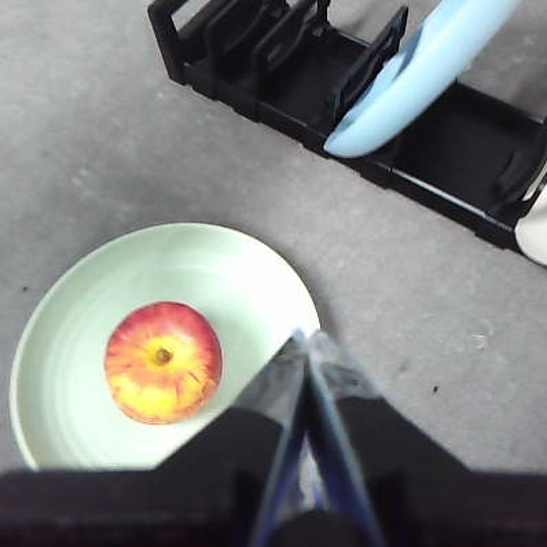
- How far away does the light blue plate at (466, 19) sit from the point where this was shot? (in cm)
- That's 33.0 cm.
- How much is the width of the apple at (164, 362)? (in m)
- About 0.065 m, judging by the image.
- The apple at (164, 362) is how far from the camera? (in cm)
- Around 35.4 cm.
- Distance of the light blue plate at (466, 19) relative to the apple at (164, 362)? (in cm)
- My estimate is 25.2 cm.
